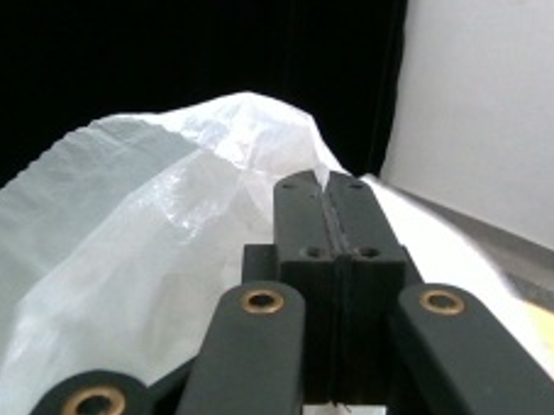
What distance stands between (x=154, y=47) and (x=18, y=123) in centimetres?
39.5

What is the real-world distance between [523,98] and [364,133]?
0.52 metres

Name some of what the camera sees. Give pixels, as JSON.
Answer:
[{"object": "bag", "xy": [147, 247]}]

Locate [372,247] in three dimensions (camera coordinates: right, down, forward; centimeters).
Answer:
(1.5, 0.6, 8.3)

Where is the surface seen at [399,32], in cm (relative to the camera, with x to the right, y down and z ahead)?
(40.1, -57.5, 172.3)

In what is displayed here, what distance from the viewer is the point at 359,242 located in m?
0.08

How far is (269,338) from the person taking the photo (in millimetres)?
64

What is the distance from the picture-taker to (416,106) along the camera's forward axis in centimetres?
193.5

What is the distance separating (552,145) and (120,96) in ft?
4.36

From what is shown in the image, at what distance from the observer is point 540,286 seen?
1.69m

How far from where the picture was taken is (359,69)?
1.63 metres

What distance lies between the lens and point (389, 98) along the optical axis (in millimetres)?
1917

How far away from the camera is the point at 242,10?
1513 millimetres

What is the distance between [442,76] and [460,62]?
77 millimetres

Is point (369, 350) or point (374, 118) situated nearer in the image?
point (369, 350)

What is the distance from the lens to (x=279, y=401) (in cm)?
5.4

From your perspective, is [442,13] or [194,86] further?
[442,13]

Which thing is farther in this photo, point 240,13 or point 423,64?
point 423,64
